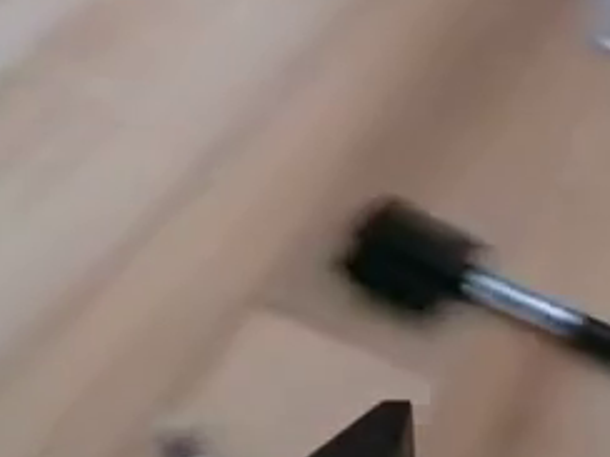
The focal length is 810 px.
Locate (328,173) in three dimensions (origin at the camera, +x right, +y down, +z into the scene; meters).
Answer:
(0.006, -0.012, 0.189)

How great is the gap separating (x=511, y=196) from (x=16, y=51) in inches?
5.19

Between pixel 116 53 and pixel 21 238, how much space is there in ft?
0.193

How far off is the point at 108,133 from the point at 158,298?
51 millimetres

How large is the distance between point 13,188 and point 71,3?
0.064 metres

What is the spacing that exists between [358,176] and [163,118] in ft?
0.166

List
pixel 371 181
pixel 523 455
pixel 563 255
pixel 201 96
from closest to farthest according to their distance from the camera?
pixel 523 455
pixel 563 255
pixel 371 181
pixel 201 96

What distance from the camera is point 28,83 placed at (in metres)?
0.219

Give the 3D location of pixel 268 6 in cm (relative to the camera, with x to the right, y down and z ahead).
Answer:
(-0.8, -5.9, 22.8)

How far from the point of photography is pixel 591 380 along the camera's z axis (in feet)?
0.480

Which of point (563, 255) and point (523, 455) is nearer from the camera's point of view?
point (523, 455)

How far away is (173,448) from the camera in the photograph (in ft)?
0.500

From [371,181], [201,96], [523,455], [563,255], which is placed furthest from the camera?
[201,96]

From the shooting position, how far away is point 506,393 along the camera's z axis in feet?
0.486

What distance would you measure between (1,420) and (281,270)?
0.193ft

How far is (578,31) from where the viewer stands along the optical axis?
8.20 inches

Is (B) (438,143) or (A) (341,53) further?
(A) (341,53)

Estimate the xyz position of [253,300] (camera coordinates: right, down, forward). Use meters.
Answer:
(-0.010, 0.015, 0.170)

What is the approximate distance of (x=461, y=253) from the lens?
0.168 meters

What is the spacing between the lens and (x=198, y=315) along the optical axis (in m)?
0.169

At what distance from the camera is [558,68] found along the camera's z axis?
0.658 feet

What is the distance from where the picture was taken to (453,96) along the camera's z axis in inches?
7.83

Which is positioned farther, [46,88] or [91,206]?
[46,88]
